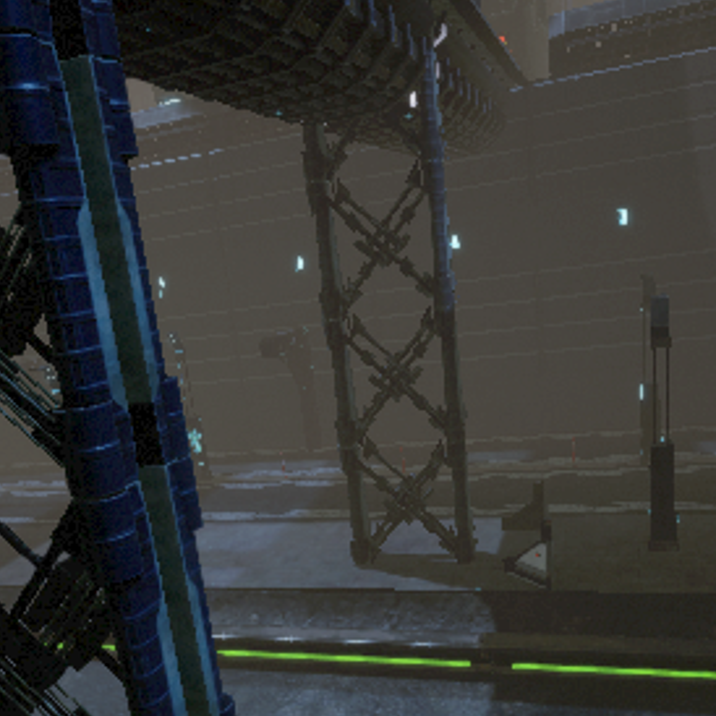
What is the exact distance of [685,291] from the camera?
3008 centimetres

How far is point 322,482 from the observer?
2885 centimetres

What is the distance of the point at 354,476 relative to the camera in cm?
2021

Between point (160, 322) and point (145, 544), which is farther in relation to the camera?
point (160, 322)

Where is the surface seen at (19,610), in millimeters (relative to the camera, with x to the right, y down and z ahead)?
(-2729, 2027, 6253)

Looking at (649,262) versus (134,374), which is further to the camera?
(649,262)

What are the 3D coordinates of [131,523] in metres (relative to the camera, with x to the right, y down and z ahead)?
(-1.68, 1.24, 5.91)

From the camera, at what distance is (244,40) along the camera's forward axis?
36.7 ft

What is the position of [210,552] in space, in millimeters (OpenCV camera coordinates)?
(-4186, 5524, 22594)

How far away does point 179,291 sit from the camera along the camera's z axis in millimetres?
35340

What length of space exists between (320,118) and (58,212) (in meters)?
13.8

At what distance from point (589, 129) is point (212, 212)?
14008mm

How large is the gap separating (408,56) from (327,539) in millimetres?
12223

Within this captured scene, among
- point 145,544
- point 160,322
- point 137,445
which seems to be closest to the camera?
point 145,544

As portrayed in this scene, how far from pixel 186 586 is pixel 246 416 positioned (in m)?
28.9

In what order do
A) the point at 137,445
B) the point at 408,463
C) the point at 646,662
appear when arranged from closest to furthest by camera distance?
the point at 137,445
the point at 646,662
the point at 408,463

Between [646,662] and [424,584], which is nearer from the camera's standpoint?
[646,662]

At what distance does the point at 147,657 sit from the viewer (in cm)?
602

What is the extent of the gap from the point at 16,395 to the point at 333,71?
953 cm

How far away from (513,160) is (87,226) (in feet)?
87.4

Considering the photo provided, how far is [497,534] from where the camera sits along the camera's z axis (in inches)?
851

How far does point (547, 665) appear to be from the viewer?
16.1 meters

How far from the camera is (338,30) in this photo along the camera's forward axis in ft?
43.6
